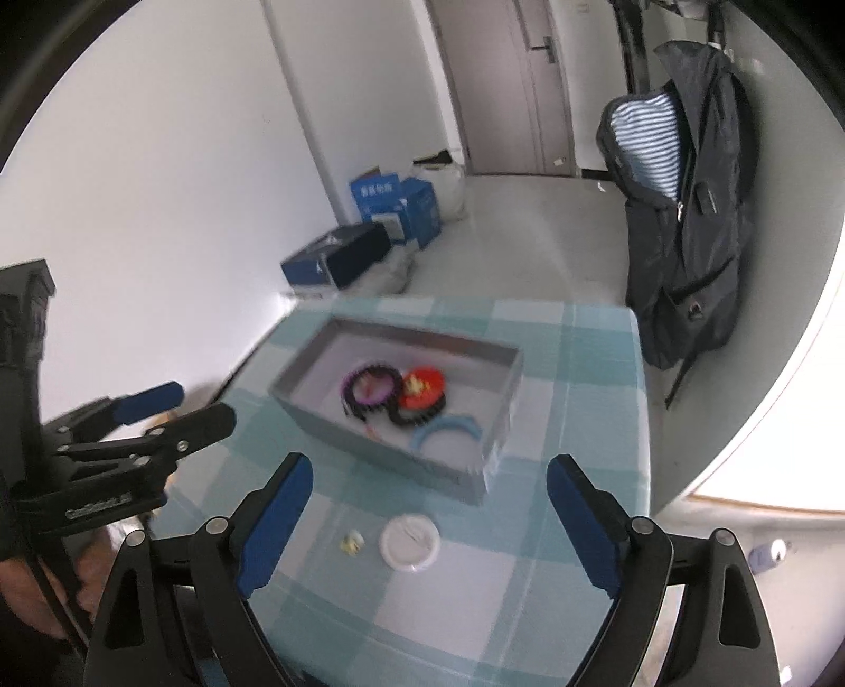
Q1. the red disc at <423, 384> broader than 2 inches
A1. no

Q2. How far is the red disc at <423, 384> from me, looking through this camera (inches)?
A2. 10.5 inches

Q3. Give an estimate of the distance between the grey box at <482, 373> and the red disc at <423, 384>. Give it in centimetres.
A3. 4.9 centimetres

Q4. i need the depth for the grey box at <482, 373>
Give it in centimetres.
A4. 25.2 centimetres

